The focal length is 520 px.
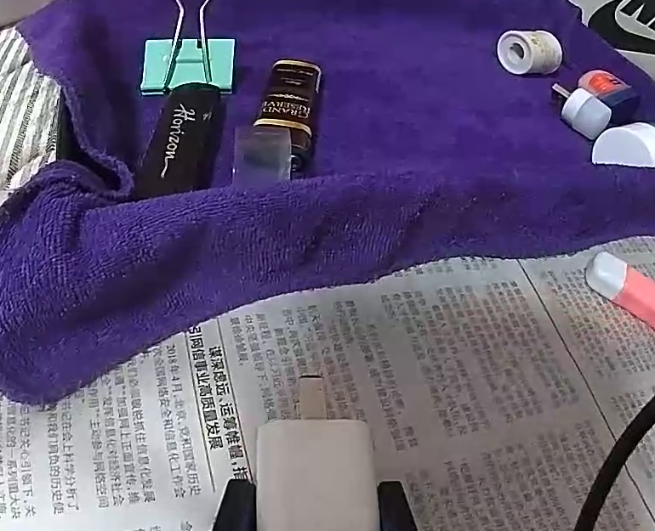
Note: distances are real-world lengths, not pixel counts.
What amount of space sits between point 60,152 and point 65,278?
0.174 ft

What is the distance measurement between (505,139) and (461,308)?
111 mm

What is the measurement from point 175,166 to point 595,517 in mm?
175

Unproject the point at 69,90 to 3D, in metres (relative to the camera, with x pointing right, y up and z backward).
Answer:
(-0.091, 0.067, -0.166)

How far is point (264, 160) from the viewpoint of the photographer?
0.18 m

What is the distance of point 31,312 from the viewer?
11.5 cm

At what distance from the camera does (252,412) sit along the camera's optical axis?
13.5 cm

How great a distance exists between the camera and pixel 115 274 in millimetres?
123

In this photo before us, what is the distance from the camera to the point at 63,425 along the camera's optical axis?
4.82 inches

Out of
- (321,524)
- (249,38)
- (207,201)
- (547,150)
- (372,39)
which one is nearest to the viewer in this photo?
(321,524)

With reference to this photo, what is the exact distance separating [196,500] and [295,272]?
73mm

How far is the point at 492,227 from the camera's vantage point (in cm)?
17.1

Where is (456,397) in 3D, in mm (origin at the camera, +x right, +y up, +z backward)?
(38, -38, -148)

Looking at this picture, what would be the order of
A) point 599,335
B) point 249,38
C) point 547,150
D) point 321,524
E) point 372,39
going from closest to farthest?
point 321,524 < point 599,335 < point 547,150 < point 249,38 < point 372,39

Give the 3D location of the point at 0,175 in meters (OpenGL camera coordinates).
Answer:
(-0.136, 0.044, -0.188)

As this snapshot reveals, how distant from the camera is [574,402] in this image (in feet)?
0.50

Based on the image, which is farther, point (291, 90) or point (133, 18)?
point (133, 18)

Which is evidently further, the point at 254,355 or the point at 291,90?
the point at 291,90

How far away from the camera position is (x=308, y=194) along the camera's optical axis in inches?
5.56

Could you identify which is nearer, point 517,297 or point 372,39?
point 517,297

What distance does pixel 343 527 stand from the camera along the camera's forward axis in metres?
0.09

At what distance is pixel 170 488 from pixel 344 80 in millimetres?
206

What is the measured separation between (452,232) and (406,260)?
18 mm
